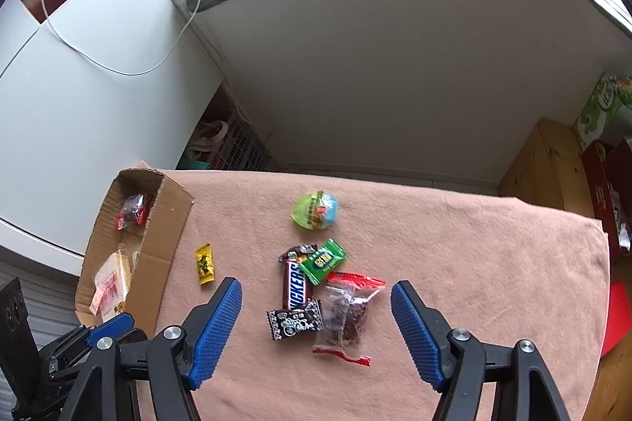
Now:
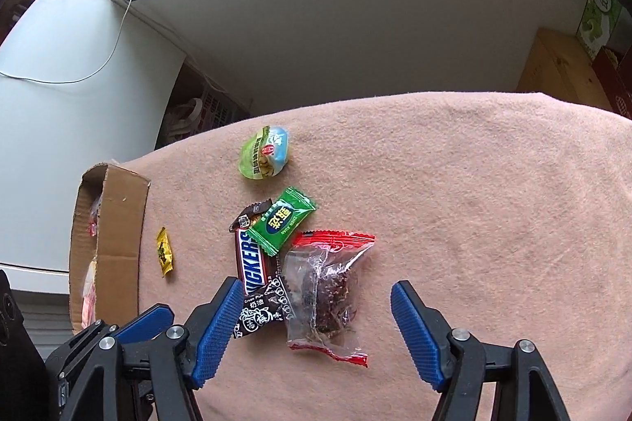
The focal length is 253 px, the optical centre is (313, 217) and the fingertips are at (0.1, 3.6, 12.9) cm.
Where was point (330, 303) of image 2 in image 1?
[354, 320]
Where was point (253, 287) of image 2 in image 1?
[295, 304]
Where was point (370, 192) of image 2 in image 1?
[385, 253]
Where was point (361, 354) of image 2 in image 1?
[367, 357]
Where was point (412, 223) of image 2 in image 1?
[409, 277]
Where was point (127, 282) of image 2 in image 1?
[158, 282]
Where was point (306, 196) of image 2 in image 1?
[341, 248]
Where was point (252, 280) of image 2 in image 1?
[295, 299]
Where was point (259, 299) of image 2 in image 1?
[301, 313]
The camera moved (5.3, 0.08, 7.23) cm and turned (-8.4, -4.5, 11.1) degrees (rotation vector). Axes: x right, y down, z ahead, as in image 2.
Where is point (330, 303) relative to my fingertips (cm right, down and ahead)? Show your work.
Match in image 1: (354, 320)
Lens distortion: too large to triangulate
Depth ≈ 12.8 cm
Right of the camera ≈ 0.9 cm
Down from the camera ≈ 4.5 cm
From the fingertips = (right, down, depth) − fingertips = (0.9, 4.5, 12.8) − (0.1, 3.6, 12.9) = (0.8, 0.9, -0.1) cm
Would closing now pinch that exact spot? yes
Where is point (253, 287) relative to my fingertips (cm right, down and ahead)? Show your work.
Match in image 1: (295, 304)
Lens distortion: small
With the camera's turn undone = (295, 304) rotated by (8.4, 4.5, -11.1) degrees = (328, 264)
Disparity in x = 328 − 253 = 75 px
Pixels from centre = 328 − 313 = 15 px
Depth = (focal length × move right − pixels from centre × move ahead) ÷ disparity = (253 × 5.3 − 15 × 7.23) ÷ 75 = (1340.9 − 108.45) ÷ 75 = 1232.45 ÷ 75 = 16.4 cm
Right of the camera ≈ -4.1 cm
Down from the camera ≈ 4.7 cm
From the fingertips = (right, down, depth) − fingertips = (-4.1, 4.7, 16.4) − (0.1, 3.6, 12.9) = (-4.2, 1.1, 3.5) cm
Would closing now pinch that exact spot? no
